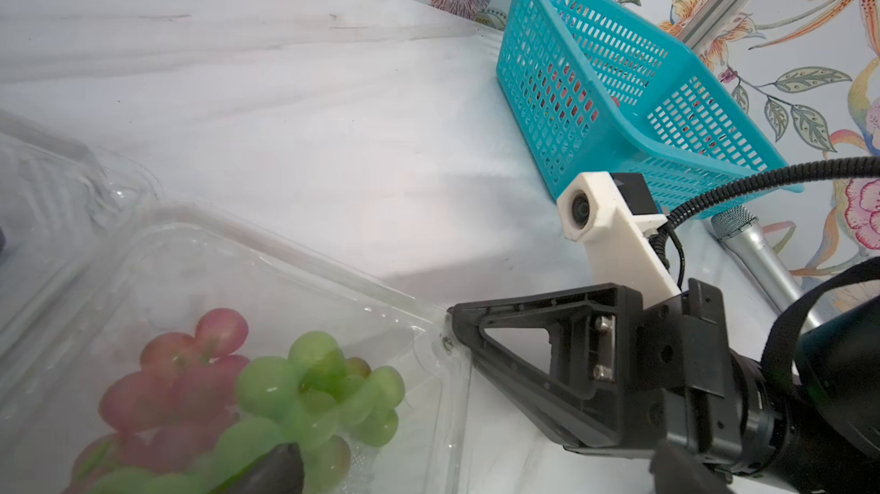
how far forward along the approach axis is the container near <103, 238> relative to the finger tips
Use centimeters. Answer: 8.7 centimeters
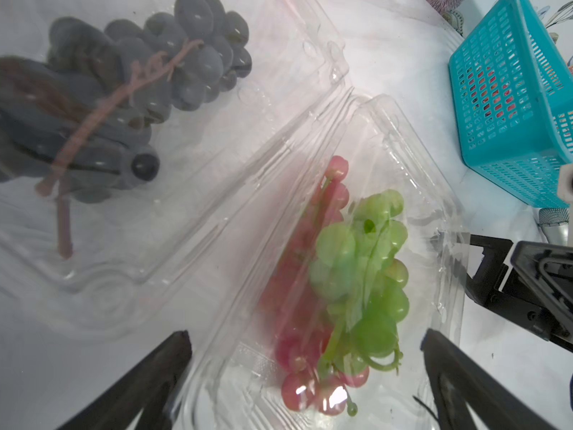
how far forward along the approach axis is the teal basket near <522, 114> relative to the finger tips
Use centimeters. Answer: 23.5 centimeters
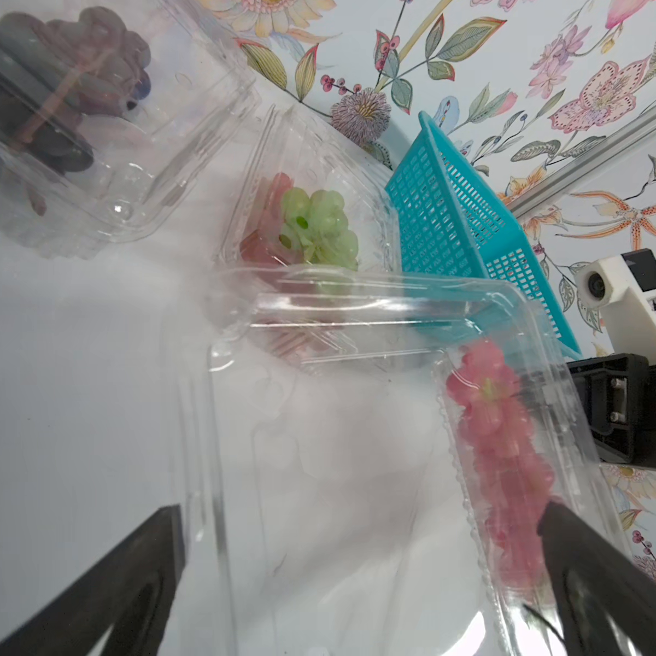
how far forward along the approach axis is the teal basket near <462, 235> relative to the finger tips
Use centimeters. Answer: 28.7 centimeters
